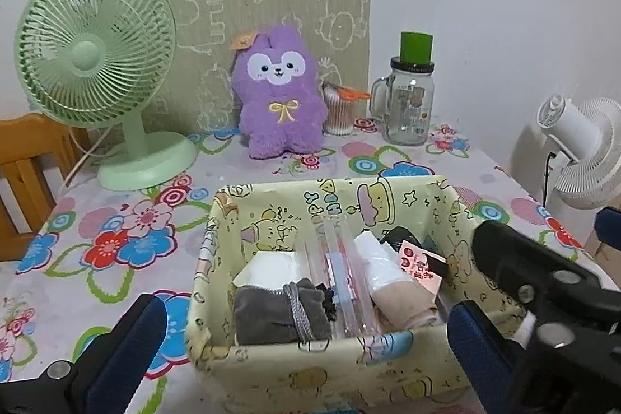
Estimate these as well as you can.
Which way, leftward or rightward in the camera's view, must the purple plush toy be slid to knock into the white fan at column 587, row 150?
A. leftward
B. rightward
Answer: B
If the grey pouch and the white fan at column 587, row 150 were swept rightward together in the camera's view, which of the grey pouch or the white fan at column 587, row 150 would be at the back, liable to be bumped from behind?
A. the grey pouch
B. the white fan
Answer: A
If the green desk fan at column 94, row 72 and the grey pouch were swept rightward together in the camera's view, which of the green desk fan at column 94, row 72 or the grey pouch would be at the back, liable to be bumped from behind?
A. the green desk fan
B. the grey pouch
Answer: A
